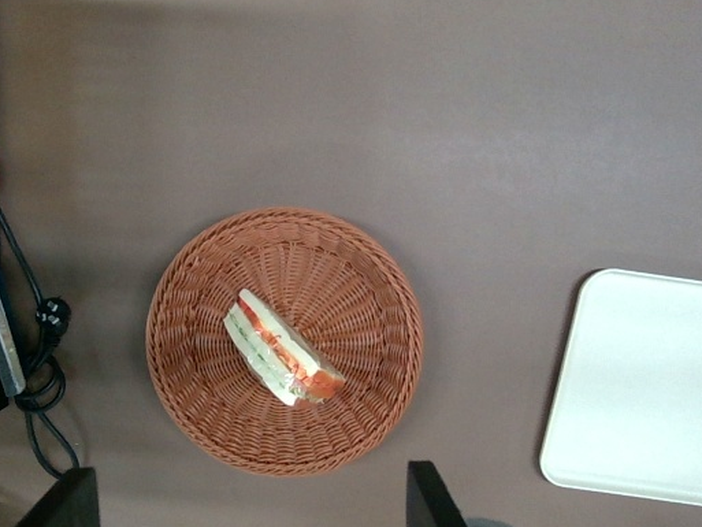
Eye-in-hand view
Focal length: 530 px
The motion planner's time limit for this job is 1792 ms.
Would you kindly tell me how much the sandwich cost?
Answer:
I'm sorry, but the photo can't show what the sandwich cost.
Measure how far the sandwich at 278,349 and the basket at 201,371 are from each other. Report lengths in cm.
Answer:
13.6 cm
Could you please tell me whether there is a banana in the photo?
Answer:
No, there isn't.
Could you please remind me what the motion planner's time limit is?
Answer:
The motion planner's time limit is 1792 ms.
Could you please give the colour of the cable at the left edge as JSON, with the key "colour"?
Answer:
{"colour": "black"}
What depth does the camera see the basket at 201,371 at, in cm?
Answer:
59.2 cm
